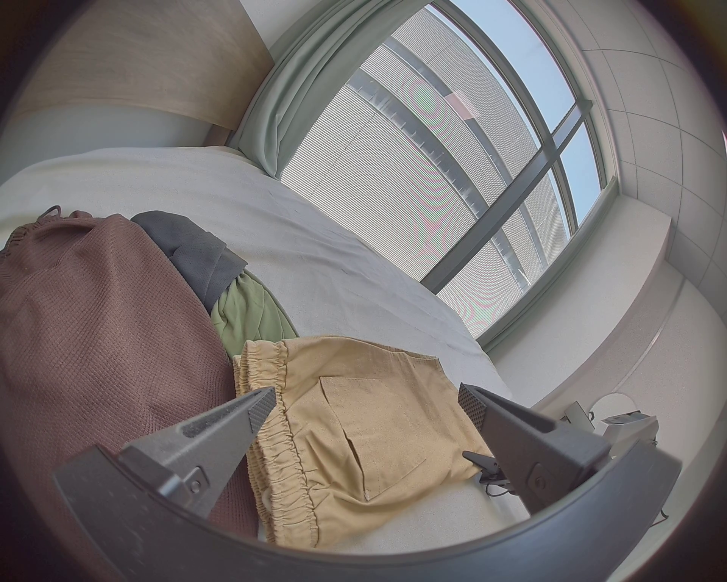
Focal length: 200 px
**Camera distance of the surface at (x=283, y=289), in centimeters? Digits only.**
30.5

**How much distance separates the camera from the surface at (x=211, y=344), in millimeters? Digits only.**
136

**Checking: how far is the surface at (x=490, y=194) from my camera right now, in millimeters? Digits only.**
1244

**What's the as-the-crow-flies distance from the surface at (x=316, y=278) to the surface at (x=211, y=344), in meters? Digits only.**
0.279

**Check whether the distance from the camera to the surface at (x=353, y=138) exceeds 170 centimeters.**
no

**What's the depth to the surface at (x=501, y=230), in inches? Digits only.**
50.8

